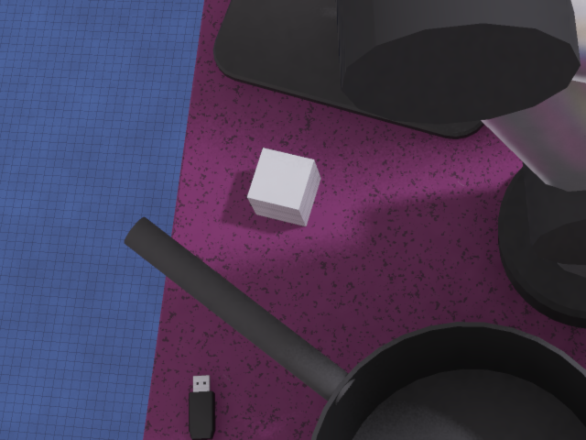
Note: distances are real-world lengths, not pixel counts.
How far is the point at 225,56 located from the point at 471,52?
526 mm

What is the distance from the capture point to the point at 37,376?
174.4cm

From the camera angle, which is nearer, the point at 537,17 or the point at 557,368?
the point at 537,17

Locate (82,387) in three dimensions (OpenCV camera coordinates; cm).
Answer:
(-25.8, 20.5, 173.1)

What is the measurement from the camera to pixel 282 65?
3.530ft

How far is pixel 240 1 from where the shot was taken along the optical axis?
3.604 ft

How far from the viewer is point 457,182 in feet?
3.40

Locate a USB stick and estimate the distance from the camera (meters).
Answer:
[201,409], 1.002 meters

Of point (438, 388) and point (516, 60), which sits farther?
point (438, 388)

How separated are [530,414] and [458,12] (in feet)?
1.57

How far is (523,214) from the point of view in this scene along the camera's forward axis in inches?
38.79

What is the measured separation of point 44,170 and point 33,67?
14.9cm

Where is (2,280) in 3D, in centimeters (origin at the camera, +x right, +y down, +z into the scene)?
(-37.0, 7.7, 179.1)

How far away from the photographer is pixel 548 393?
0.97 m

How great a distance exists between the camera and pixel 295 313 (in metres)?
1.02

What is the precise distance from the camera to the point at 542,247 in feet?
2.75

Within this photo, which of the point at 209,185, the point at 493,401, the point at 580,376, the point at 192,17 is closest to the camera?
the point at 580,376

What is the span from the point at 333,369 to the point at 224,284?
0.09m
